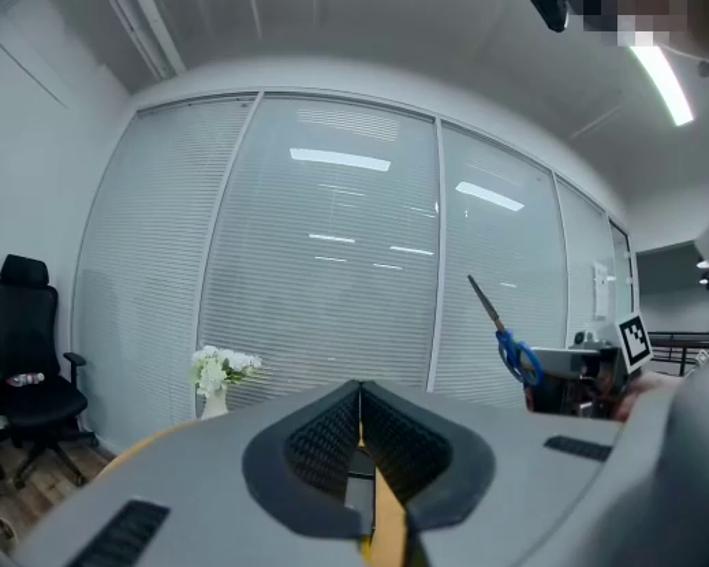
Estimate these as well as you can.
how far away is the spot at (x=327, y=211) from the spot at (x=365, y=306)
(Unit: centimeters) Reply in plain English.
A string stretched from the spot at (x=365, y=306) to the spot at (x=327, y=211) would measure 47.0 cm.
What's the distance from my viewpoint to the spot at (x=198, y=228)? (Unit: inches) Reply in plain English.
Seen from the camera, the spot at (x=198, y=228) lies at a depth of 32.4 in.
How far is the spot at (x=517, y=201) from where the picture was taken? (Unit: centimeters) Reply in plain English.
The distance from the camera to the spot at (x=517, y=201) is 107.8 cm.
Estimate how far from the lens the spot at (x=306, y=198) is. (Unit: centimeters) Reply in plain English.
The camera is separated from the spot at (x=306, y=198) by 91.0 cm.
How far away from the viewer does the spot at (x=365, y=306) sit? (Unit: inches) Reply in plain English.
Relative to the camera, the spot at (x=365, y=306) sits at a depth of 35.2 in.
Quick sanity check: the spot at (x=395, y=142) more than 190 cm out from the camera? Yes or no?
no
